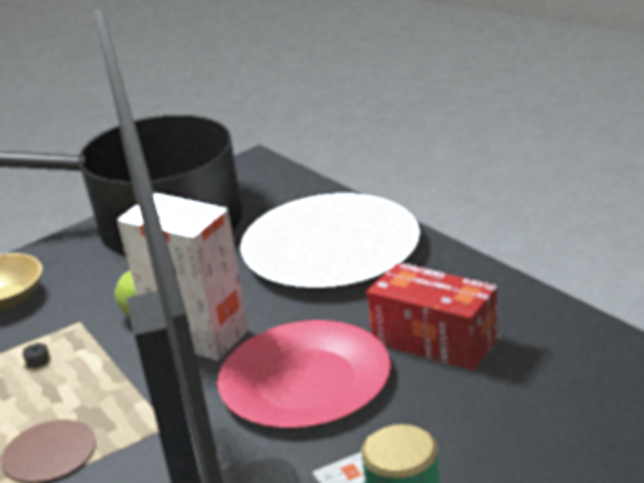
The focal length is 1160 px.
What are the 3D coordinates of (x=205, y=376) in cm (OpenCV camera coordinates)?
(-13.0, 15.1, 131.6)

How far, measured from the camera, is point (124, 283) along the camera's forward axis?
1.398 m

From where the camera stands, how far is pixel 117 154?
1652mm

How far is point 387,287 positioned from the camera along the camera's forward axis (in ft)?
4.254

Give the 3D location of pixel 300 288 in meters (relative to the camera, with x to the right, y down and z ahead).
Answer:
(-0.027, 0.059, 1.448)

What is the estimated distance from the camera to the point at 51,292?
150.5cm

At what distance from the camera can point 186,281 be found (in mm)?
1297

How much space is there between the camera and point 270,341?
1338mm

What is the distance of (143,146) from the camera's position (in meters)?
1.669

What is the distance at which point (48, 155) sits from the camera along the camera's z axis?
1.565 metres

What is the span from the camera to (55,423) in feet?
4.157
